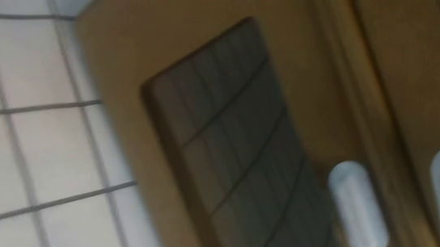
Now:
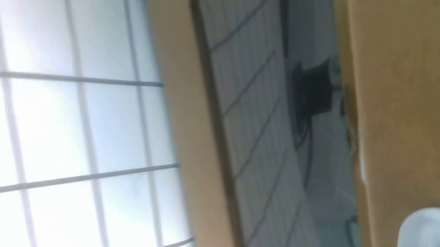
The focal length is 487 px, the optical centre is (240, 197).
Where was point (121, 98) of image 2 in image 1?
[86, 213]
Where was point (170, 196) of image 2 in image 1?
out of view
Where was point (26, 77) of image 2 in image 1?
out of view
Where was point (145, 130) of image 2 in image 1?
[122, 237]
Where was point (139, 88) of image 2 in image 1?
[106, 196]
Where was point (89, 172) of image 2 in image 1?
out of view
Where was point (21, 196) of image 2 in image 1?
out of view
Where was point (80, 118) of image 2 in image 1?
out of view
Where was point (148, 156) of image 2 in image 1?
out of view
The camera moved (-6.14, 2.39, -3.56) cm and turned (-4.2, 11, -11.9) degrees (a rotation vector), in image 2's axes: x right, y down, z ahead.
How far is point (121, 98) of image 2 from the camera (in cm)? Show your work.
Match in image 1: (86, 213)
Lens distortion: small
With the camera's turn undone = (86, 213) rotated by (4.2, -11, 11.9) degrees = (-21, 132)
Parallax in x = -21 - 121 = -142 px
Pixels from centre = -21 - 240 = -261 px
Depth = (focal length · move right - pixels from centre · move ahead) / parallax = (487 · (-6.14) - (-261) · (-3.56)) / (-142) = (-2990.18 - 929.16) / (-142) = -3919.34 / (-142) = 27.6 cm
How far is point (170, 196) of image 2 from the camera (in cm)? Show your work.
Match in image 1: out of view, so can't triangulate
Depth ≈ 30.7 cm
